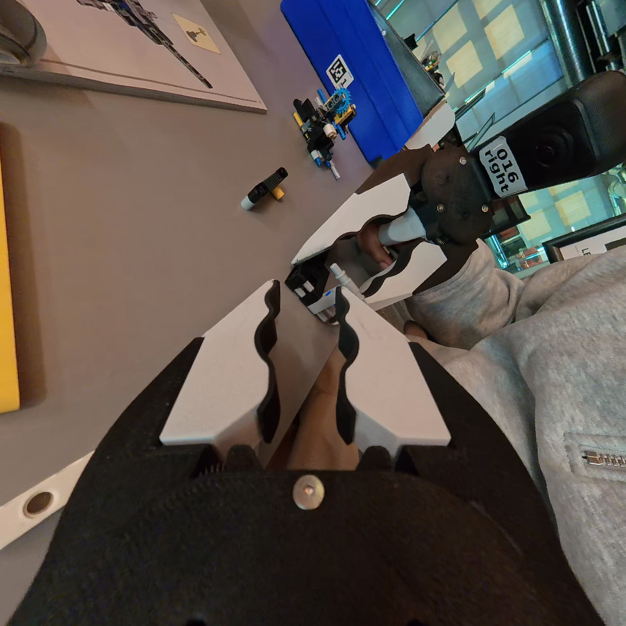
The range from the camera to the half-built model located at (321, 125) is 257 millimetres.
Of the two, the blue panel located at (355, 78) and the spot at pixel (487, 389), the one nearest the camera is the spot at pixel (487, 389).
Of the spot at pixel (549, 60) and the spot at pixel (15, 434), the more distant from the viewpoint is the spot at pixel (549, 60).
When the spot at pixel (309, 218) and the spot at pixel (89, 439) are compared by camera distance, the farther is the spot at pixel (309, 218).
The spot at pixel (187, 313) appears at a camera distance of 123 millimetres.
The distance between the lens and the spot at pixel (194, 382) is 77 millimetres.
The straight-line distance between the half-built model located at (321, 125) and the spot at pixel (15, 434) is 299 millimetres.
